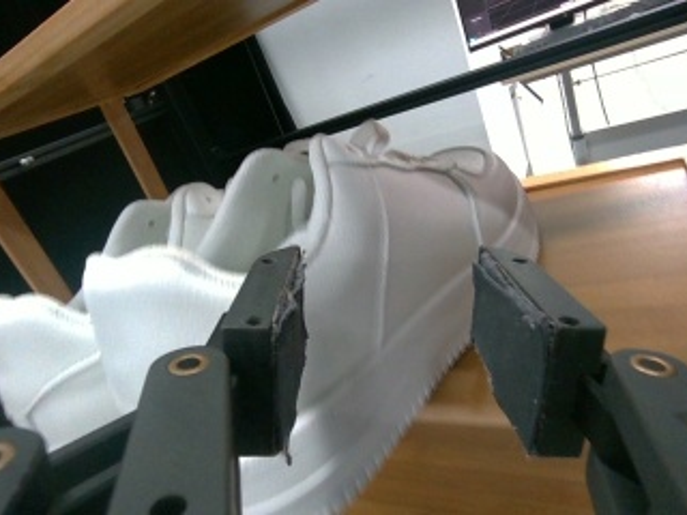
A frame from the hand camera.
Q1. From this vantage point, how far off is the spot at (101, 155) (feet)? Reply in plain English.
A1. About 4.4 feet from the camera.

Q2. please estimate depth for the spot at (99, 157)
(Unit: feet) Reply in plain English.
A2. Around 4.4 feet.

Q3. Could you estimate how far the spot at (44, 226) is from the camera (feet)? Reply in plain English.
A3. It's roughly 4.0 feet from the lens.

Q4. The spot at (658, 473) and the spot at (157, 123): distance (feet)? Reply in plain English.
A4. Approximately 5.5 feet.

Q5. The spot at (572, 316) and the spot at (658, 473): which is further from the camera? Reply in plain English.
A5. I think the spot at (572, 316).

Q6. I'm trying to figure out if the spot at (653, 428) or the spot at (157, 123) is closer to the camera. Which? Reply in plain English.
A6. Going with the spot at (653, 428).

Q7. Judging from the image, how far is the spot at (572, 316) from the spot at (44, 226) (feet)? Reply in plain English.
A7. Just about 4.6 feet.

